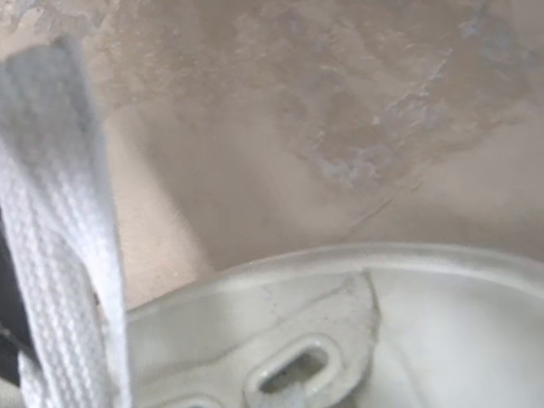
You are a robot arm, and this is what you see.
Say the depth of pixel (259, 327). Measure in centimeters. ~14cm
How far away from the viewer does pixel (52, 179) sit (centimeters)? ~8cm
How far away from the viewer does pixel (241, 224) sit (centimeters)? ~20cm
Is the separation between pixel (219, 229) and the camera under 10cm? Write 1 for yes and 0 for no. 0
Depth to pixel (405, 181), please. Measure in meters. ~0.20m
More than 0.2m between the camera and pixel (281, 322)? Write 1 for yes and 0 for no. 0
